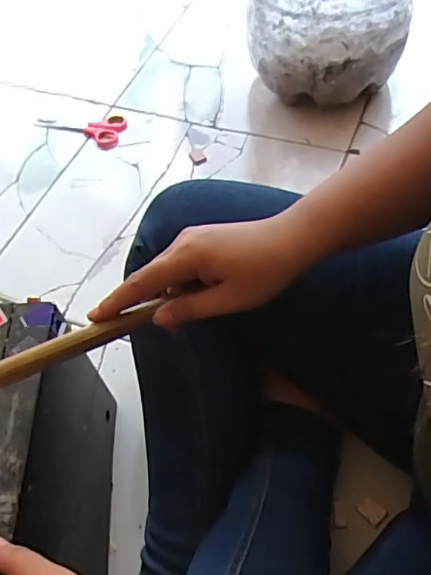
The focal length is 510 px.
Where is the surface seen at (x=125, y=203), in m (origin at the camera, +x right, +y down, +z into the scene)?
(-0.129, -0.120, 0.755)

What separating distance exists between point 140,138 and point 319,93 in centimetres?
28.4

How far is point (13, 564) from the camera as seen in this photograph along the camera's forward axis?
280mm

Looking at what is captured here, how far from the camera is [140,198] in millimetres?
759

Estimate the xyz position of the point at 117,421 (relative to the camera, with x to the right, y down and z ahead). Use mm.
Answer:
(-108, 147, 556)

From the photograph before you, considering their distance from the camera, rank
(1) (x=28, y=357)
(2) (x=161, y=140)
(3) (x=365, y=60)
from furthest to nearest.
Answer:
(2) (x=161, y=140), (3) (x=365, y=60), (1) (x=28, y=357)

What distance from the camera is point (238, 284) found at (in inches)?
12.85

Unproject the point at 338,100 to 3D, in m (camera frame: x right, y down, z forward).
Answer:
(0.189, -0.285, 0.808)

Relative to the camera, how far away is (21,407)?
0.355 meters

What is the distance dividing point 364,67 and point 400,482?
57.1cm

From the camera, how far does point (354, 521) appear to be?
0.473m

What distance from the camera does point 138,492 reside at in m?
0.514

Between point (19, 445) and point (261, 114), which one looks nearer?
point (19, 445)

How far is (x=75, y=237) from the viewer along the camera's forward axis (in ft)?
2.394

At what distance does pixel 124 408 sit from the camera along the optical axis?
55.1cm

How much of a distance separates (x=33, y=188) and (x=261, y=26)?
0.409 m

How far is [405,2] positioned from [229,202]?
0.501 meters

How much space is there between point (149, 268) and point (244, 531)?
207 millimetres

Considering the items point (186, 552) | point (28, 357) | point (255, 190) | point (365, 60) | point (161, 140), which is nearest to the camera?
point (28, 357)

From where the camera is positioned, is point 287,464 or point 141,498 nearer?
point 287,464

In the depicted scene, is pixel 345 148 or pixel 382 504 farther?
pixel 345 148

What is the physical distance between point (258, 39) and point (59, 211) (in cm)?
38.9

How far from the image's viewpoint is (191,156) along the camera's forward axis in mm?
802
